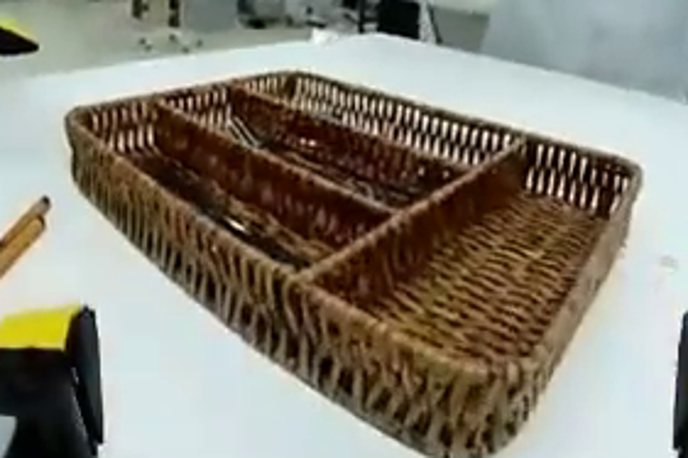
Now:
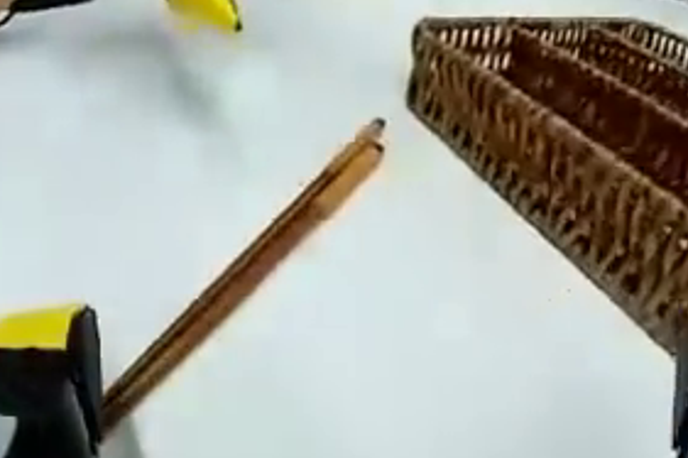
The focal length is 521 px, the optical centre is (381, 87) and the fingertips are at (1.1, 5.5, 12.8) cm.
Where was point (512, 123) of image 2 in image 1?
[120, 185]
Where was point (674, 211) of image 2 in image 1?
[212, 235]
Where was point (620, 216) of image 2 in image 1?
[187, 248]
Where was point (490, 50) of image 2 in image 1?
[141, 124]
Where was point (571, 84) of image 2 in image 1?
[199, 143]
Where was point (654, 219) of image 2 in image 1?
[201, 246]
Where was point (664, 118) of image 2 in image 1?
[259, 159]
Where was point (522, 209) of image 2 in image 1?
[146, 254]
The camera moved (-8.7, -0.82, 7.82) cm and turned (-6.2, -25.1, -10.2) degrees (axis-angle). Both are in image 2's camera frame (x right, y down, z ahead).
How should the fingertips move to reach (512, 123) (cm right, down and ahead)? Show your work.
Match in image 1: (120, 185)
Lens distortion: too large to triangulate
Estimated depth ≈ 23.5 cm
Right of the camera ≈ 6.1 cm
Down from the camera ≈ 1.7 cm
From the fingertips = (right, down, depth) − fingertips = (6.1, 1.7, 23.5) − (1.1, 5.5, 12.8) = (5.0, -3.8, 10.7) cm
If I closed now, would that point be between the fingertips? no
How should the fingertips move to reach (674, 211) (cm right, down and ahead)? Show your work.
Match in image 1: (212, 235)
Lens distortion: too large to triangulate
Estimated depth ≈ 15.8 cm
Right of the camera ≈ 10.3 cm
Down from the camera ≈ 4.4 cm
From the fingertips = (right, down, depth) − fingertips = (10.3, 4.4, 15.8) − (1.1, 5.5, 12.8) = (9.2, -1.1, 3.0) cm
If I closed now, would that point be between the fingertips? no
